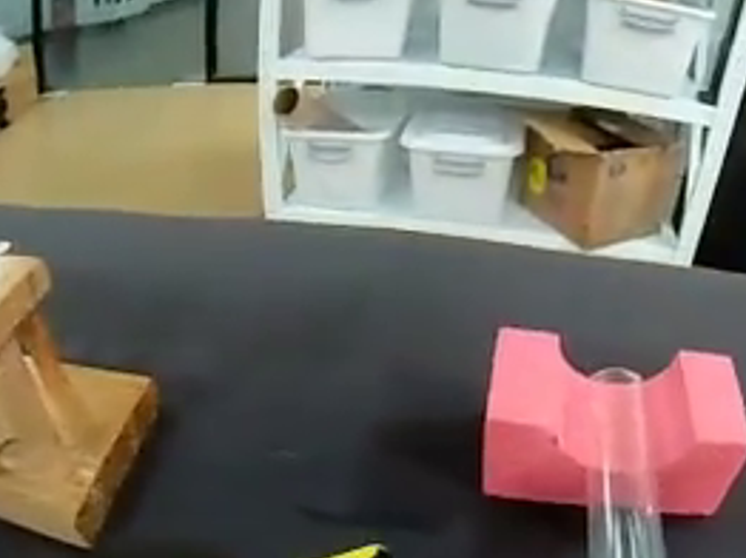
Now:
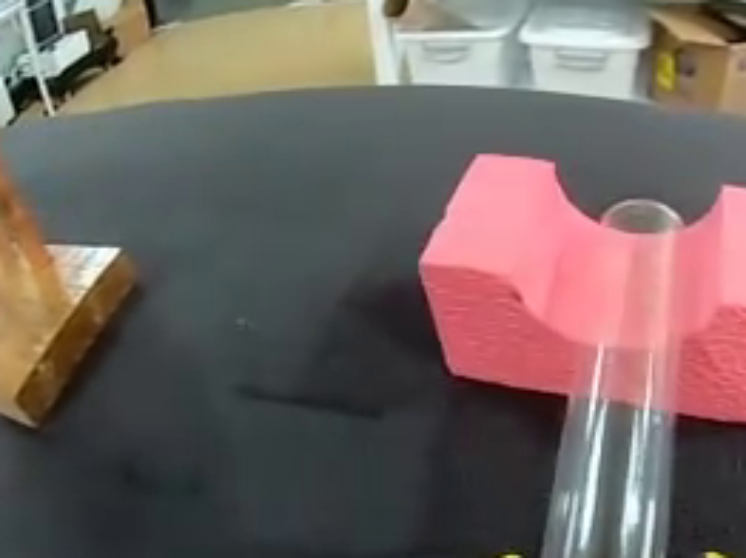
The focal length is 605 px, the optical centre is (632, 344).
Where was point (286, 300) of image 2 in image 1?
[319, 433]
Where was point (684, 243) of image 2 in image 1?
[650, 391]
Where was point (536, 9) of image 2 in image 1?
[417, 113]
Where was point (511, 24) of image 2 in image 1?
[392, 126]
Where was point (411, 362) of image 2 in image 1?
[439, 483]
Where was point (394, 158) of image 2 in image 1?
[377, 302]
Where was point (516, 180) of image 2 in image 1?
[532, 350]
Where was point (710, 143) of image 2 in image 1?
[634, 292]
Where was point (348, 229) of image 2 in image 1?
[356, 370]
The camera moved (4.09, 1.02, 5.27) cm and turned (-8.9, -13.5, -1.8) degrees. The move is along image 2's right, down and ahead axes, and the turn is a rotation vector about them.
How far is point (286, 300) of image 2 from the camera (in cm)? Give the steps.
In image 1: (319, 433)
Lens distortion: too large to triangulate
Estimated depth ≈ 15.8 cm
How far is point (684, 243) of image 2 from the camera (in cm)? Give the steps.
In image 1: (650, 391)
Lens distortion: small
Corrected for the turn = (650, 391) rotated by (8.9, 13.5, 1.8) degrees = (797, 299)
Parallax in x = 797 - 684 = 113 px
Pixels from centre = 797 - 632 = 165 px
Depth = (focal length · move right - pixels from centre · move ahead) / parallax = (605 · 4.09 - 165 · 5.27) / 113 = (2474.45 - 869.55) / 113 = 1604.9 / 113 = 14.2 cm
